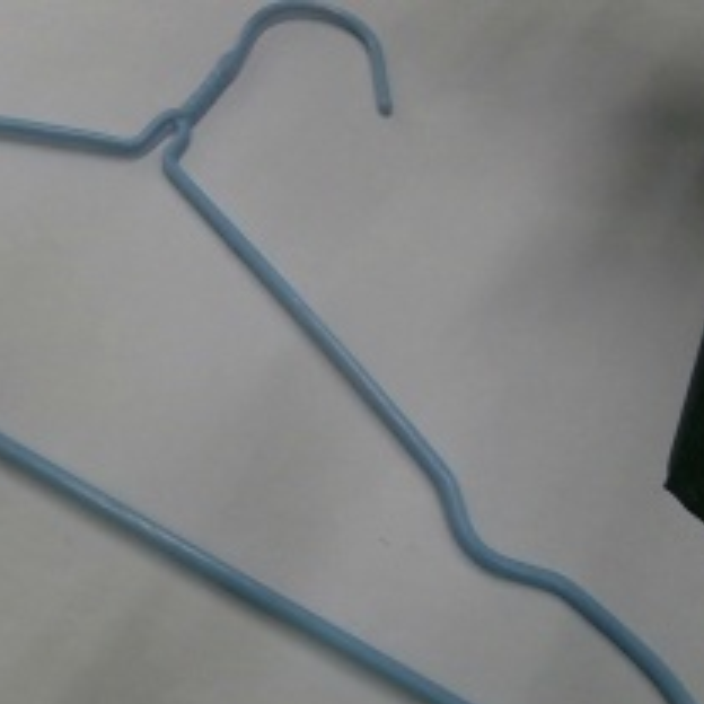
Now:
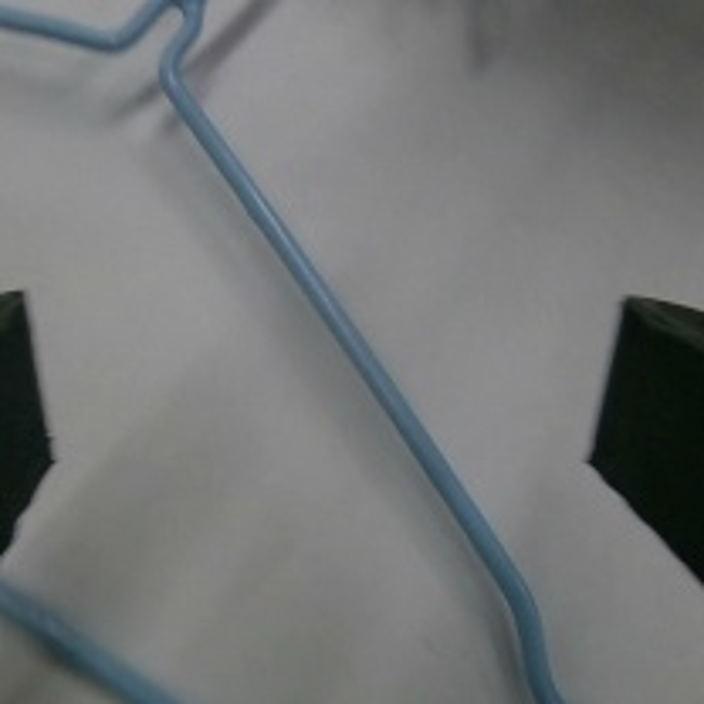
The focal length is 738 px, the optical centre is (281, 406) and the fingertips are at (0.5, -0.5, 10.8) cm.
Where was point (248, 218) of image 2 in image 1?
[239, 263]
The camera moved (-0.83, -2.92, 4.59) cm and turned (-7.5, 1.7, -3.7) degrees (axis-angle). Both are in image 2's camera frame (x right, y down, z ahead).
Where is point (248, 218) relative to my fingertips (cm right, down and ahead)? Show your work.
Same point in image 1: (239, 263)
Lens distortion: small
Corrected for the turn = (239, 263) rotated by (7.5, -1.7, 3.7) degrees = (228, 156)
Disparity in y = 156 - 218 = -62 px
Pixels from centre = 156 - 406 = -250 px
Depth = (focal length * move down - pixels from centre * move ahead) / disparity = (738 * (-2.92) - (-250) * 4.59) / (-62) = (-2154.96 - (-1147.5)) / (-62) = -1007.46 / (-62) = 16.2 cm
Right of the camera = (x - centre x) * depth / focal length = (248 - 281) * 16.2 / 738 = -0.7 cm
Down from the camera = (y - centre y) * depth / focal length = (218 - 406) * 16.2 / 738 = -4.1 cm
Offset = (right, down, depth) - fingertips = (-0.7, -4.1, 16.2) - (0.5, -0.5, 10.8) = (-1.2, -3.6, 5.4) cm
Between the fingers? no
